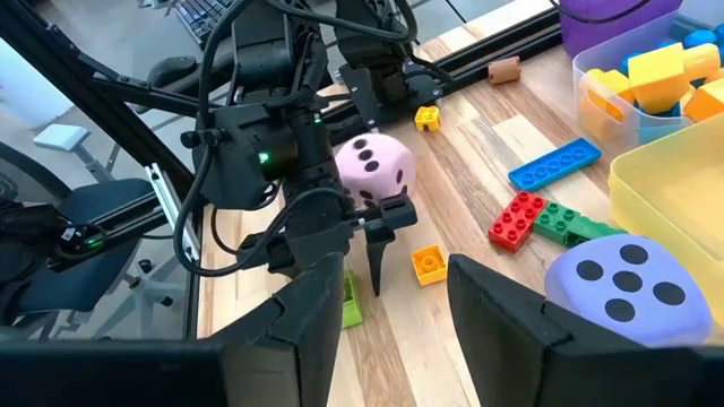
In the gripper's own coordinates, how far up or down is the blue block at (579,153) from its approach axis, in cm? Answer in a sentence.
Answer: In the tool frame, the vertical correction needed to align with the blue block at (579,153) is 4 cm down.
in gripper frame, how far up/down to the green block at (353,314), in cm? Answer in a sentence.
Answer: The TCP, moving up or down in the gripper's own frame to center on the green block at (353,314), needs to go 18 cm down.
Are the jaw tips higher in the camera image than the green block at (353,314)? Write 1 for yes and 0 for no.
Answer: 1.
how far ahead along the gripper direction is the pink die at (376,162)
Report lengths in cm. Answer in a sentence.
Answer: Measured along the approach axis, the fingertips are short of the pink die at (376,162) by 32 cm.
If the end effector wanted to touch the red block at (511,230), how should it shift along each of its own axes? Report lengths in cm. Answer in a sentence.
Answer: In the end effector's frame, the offset from the fingertips to the red block at (511,230) is 14 cm to the right, 10 cm down and 25 cm forward.
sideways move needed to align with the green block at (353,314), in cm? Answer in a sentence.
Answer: The left/right gap between the gripper fingers and the green block at (353,314) measures 2 cm to the left.
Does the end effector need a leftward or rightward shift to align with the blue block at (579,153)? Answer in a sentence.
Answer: Relative to my fingers, the blue block at (579,153) is on my right.
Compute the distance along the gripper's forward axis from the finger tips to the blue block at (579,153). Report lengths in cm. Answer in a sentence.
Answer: The fingertips would come level with the blue block at (579,153) after a forward move of 32 cm.
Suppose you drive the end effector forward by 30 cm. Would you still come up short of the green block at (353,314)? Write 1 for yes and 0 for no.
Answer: 0
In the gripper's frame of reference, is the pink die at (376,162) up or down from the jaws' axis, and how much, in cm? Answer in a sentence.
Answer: The TCP, moving up or down in the end effector's frame to center on the pink die at (376,162), needs to go 5 cm down.
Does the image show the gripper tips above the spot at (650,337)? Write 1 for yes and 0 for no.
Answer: 1.
